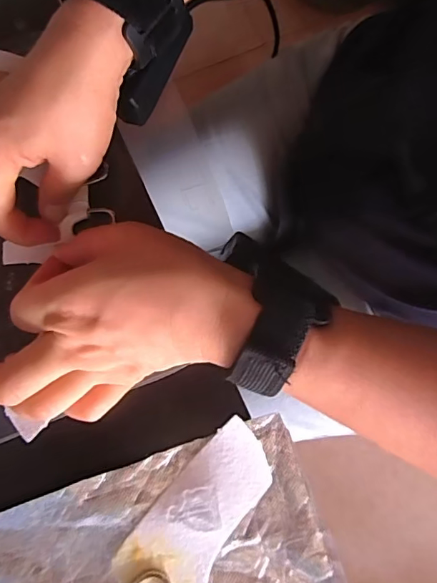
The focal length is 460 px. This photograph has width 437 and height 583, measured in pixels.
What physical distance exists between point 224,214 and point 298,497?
249 millimetres

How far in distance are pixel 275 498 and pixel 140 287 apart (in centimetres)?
13.8

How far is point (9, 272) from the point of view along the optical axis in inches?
10.12

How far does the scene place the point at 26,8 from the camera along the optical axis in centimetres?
26.8

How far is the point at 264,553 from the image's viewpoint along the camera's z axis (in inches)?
10.46

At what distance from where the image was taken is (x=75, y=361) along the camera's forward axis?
0.723ft

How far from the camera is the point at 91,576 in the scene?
0.255 m

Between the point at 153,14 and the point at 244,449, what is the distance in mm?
220

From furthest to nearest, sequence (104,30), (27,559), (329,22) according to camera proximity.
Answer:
(329,22), (27,559), (104,30)

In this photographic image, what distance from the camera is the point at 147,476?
0.847 ft

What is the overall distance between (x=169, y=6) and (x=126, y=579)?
279mm

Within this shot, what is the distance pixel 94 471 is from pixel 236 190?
10.75 inches

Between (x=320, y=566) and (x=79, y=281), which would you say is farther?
(x=320, y=566)

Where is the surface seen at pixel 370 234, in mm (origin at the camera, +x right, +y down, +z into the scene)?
(106, -45, 343)

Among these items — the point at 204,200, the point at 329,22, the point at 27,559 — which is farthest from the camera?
the point at 329,22

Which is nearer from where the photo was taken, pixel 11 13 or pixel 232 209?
pixel 11 13

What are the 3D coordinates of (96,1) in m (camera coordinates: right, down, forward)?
(-0.053, -0.127, 0.179)

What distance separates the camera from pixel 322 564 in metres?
0.268

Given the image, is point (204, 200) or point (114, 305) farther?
point (204, 200)

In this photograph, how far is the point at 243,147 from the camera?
42.0 cm

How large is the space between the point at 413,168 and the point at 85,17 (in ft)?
0.722

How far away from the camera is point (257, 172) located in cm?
43.0

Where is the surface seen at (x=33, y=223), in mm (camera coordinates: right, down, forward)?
(-105, -40, 248)
